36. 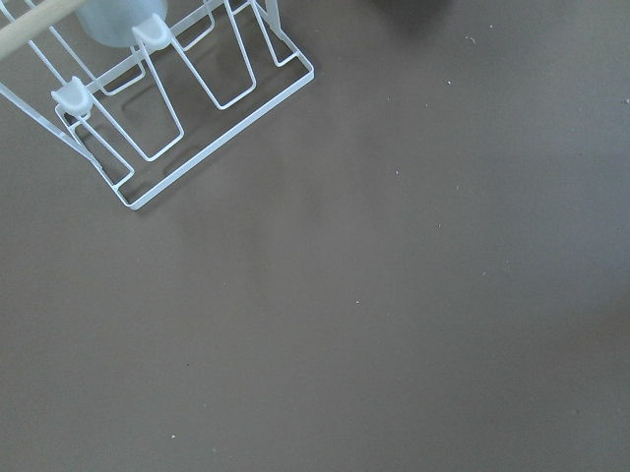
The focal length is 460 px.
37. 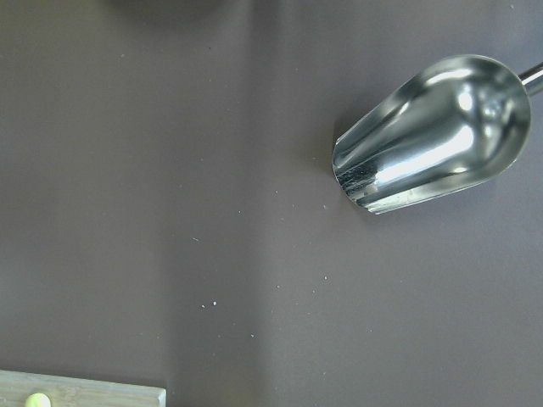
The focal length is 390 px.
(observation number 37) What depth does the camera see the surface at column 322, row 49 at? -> The depth of the surface at column 322, row 49 is 0.335 m.
